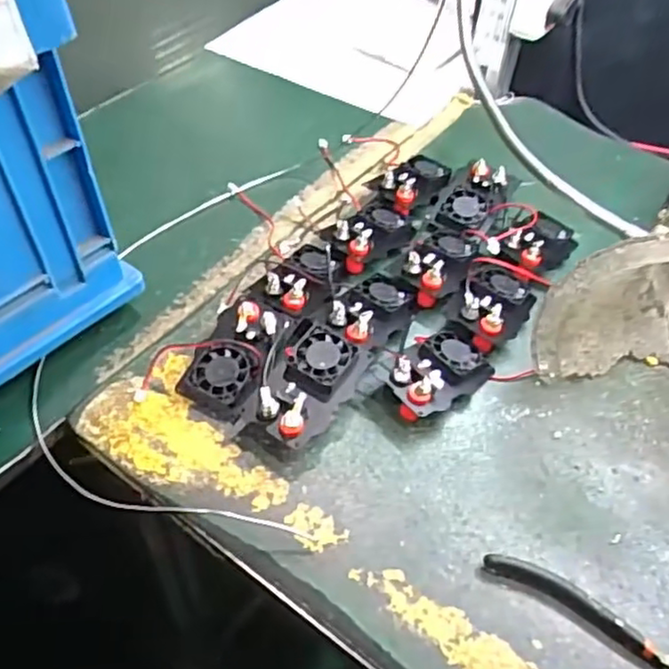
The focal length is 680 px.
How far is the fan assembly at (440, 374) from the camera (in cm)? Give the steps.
Opposite edges: (399, 416), (488, 360)
Real size ≈ 7.8 cm
Size in pixels = √((488 - 399)² + (416 - 360)²) = 105 px
Distance = focal length · real size / size in pixels = 680 · 7.8 / 105 = 50.5 cm
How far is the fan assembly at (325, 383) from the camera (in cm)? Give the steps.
Opposite edges: (339, 333), (274, 438)
Real size ≈ 8.8 cm
Size in pixels = √((339 - 274)² + (438 - 333)²) = 123 px
Distance = focal length · real size / size in pixels = 680 · 8.8 / 123 = 48.7 cm
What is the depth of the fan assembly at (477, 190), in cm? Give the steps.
Opposite edges: (501, 165), (454, 229)
Real size ≈ 7.2 cm
Size in pixels = √((501 - 454)² + (229 - 165)²) = 79 px
Distance = focal length · real size / size in pixels = 680 · 7.2 / 79 = 62.0 cm
